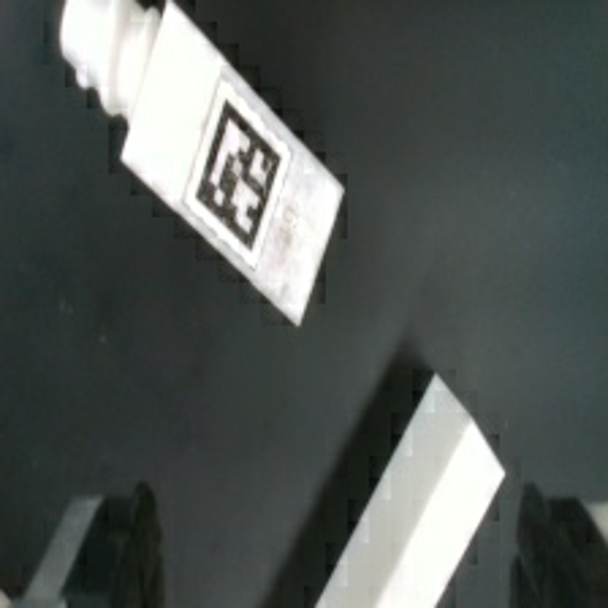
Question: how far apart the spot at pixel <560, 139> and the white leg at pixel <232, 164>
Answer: 0.142m

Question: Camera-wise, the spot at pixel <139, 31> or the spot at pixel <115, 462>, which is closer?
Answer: the spot at pixel <139, 31>

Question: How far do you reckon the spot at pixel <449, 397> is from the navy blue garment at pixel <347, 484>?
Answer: no navy blue garment visible

